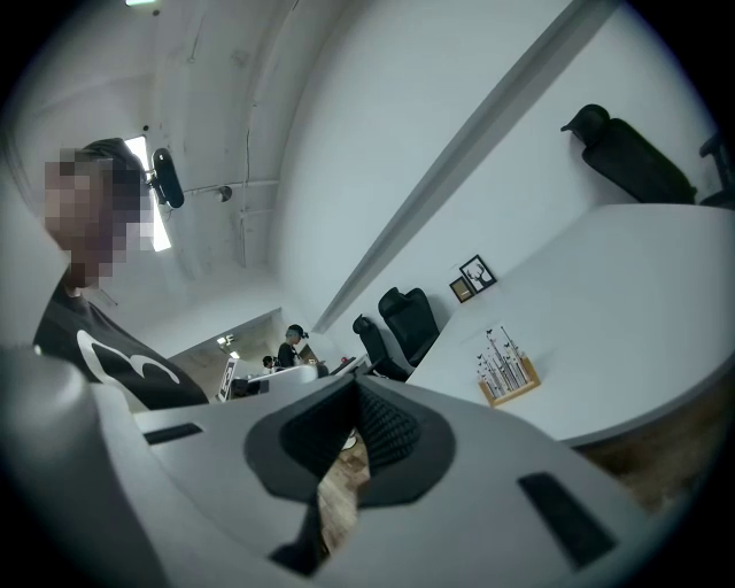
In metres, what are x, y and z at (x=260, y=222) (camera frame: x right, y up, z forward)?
(-1.436, 0.967, 2.051)

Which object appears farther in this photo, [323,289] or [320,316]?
[320,316]

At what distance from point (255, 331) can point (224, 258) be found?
3203mm

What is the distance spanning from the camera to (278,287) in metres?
2.780

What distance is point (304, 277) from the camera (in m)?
2.069

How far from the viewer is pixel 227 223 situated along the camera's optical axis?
1.874 m

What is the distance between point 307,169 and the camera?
1320 millimetres

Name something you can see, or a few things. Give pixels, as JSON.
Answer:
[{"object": "card", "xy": [502, 347]}]

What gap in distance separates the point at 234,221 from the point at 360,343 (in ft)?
7.682

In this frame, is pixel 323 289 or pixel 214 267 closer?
pixel 323 289

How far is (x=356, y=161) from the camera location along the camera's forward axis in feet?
3.287

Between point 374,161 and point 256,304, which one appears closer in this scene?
point 374,161

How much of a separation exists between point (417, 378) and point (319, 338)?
234.1 centimetres

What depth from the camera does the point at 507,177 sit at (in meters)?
0.631

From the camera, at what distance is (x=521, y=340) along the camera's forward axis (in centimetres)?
35.5

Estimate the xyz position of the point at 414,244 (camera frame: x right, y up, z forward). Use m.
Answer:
(0.331, 0.338, 1.142)

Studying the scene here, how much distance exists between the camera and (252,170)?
1.386 m

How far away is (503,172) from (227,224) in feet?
9.396
